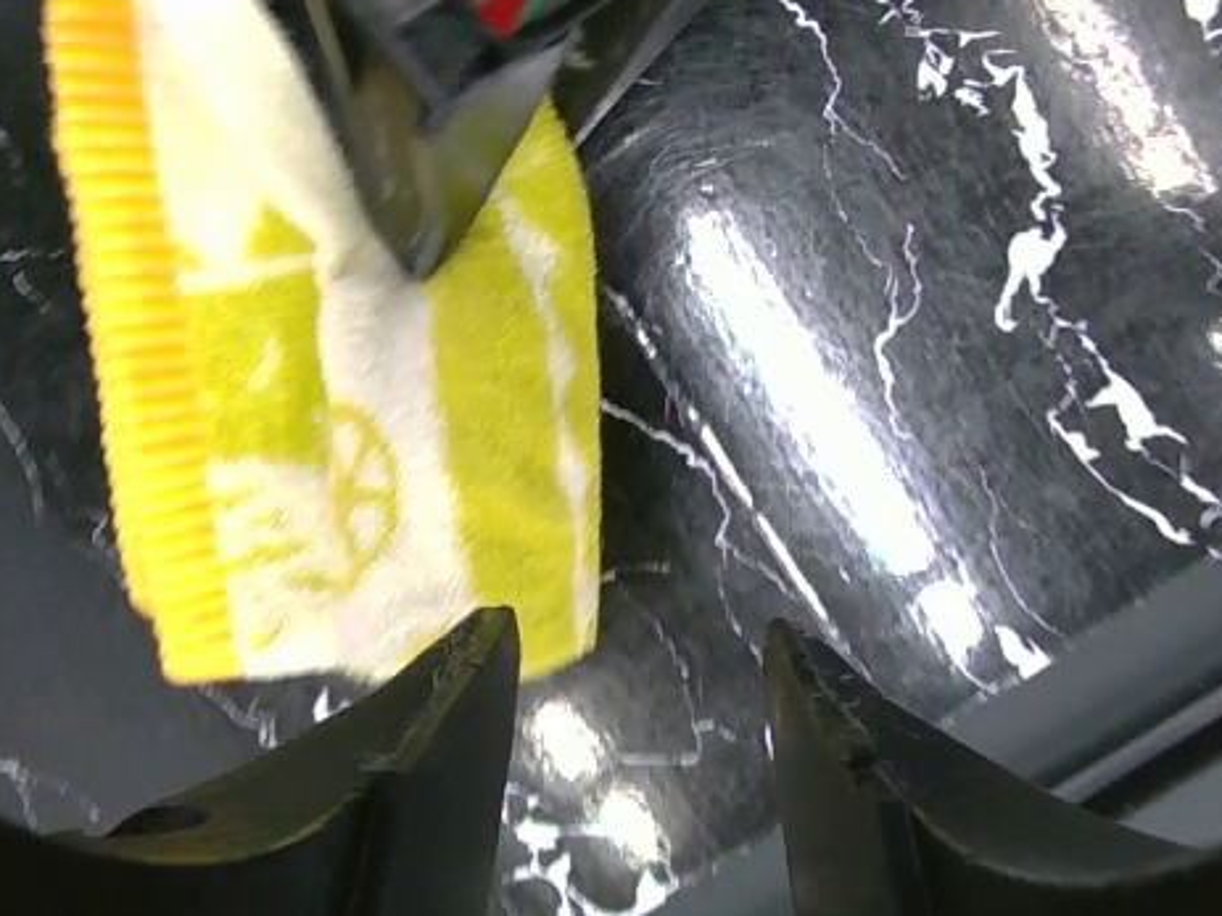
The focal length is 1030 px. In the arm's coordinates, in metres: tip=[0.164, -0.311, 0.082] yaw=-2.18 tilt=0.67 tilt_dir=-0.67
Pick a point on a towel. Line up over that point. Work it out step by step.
Towel: pixel (352, 455)
Where the gripper would land: (625, 542)
Gap right in the picture ≈ -0.052 m
Gap up in the picture ≈ 0.021 m
Picture right, in the arm's axes = (cos(yaw), sin(yaw)) = (cos(-2.18), sin(-2.18)) = (-0.572, -0.820)
Picture up, in the arm's axes = (-sin(yaw), cos(yaw)) = (0.820, -0.572)
Move = gap right × picture right + gap up × picture up = -0.052 × (-0.572, -0.820) + 0.021 × (0.820, -0.572) = (0.047, 0.031) m
New position = tip + move = (0.164, -0.311) + (0.047, 0.031) = (0.211, -0.280) m
Length of the move = √(0.047² + 0.031²) = 0.056 m
Lined up before moving (within 0.02 m)? 0.056 ≥ 0.02, so no
